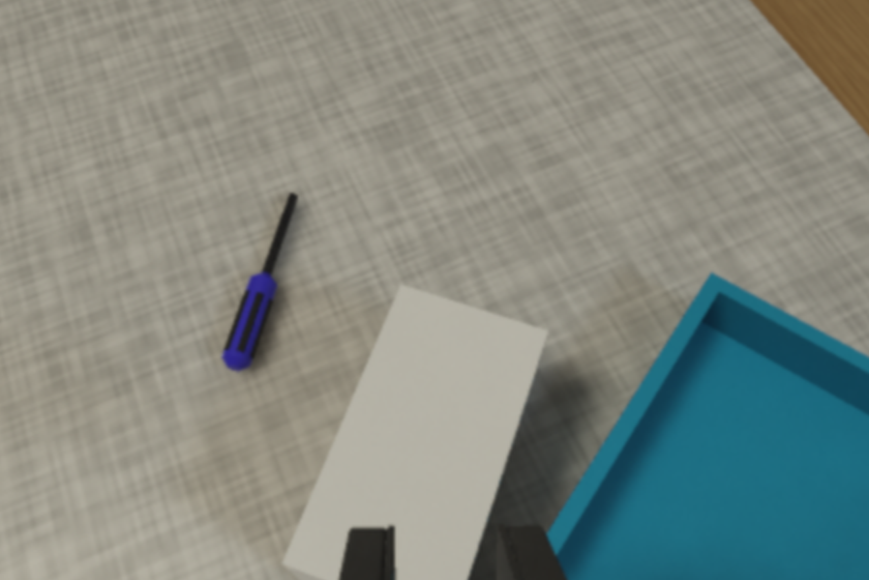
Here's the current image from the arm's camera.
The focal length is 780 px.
> Please report the distance between the fingertips and the tray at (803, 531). Report lengths in cm. Format: JSON
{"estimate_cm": 17.6}
> Is the pointing axis of your fingers within 4.2 cm of the screwdriver? Format: JSON
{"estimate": false}
> Tell me the distance from the camera to the block. Report lengths in cm. Format: JSON
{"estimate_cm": 22.7}
> my fingertips and pixel (499, 133), less than 20 cm apart? Format: JSON
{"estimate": false}
> In the approach direction, what's the distance between the fingertips and the screwdriver, in cm? Format: JSON
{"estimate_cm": 15.9}
